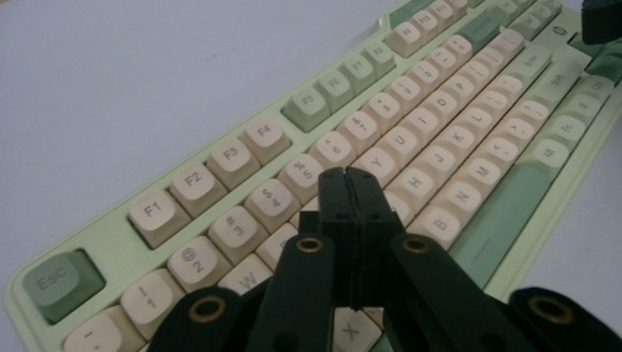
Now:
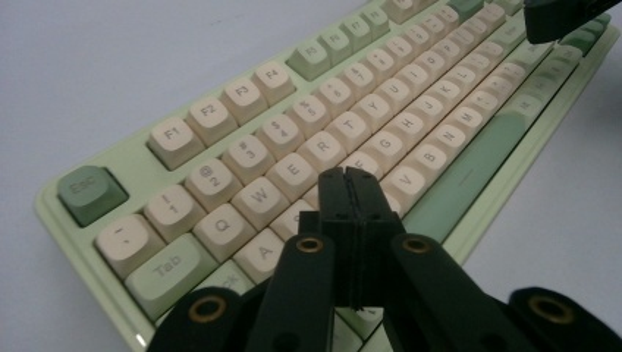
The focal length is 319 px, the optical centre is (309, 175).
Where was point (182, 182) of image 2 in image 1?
[164, 265]
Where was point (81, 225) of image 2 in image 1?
[51, 321]
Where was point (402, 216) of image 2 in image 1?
hidden
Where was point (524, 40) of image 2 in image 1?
[545, 70]
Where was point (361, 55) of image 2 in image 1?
[364, 98]
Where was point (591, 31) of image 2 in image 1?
[620, 56]
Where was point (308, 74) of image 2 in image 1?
[305, 124]
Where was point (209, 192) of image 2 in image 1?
[192, 280]
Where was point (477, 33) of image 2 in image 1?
[492, 65]
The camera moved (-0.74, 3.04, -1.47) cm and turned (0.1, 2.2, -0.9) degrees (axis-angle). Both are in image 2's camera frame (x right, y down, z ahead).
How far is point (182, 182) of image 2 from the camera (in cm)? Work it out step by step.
In image 1: (164, 265)
Lens distortion: small
With the camera's turn undone = (164, 265) rotated by (-0.1, -2.2, 0.9) degrees = (147, 265)
Parallax in y = 265 − 182 = 83 px
Pixels from centre = 265 − 175 = 90 px
Depth = (focal length × move down − pixels from centre × move ahead) / parallax = (319 × 3.04 − 90 × (-1.47)) / 83 = (969.76 − (-132.3)) / 83 = 1102.06 / 83 = 13.3 cm
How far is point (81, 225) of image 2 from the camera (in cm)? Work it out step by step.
In image 1: (51, 321)
Lens distortion: small
With the camera's turn undone = (51, 321) rotated by (-0.1, -2.2, 0.9) degrees = (27, 322)
Parallax in y = 322 − 225 = 97 px
Pixels from centre = 322 − 175 = 147 px
Depth = (focal length × move down − pixels from centre × move ahead) / parallax = (319 × 3.04 − 147 × (-1.47)) / 97 = (969.76 − (-216.09)) / 97 = 1185.85 / 97 = 12.2 cm
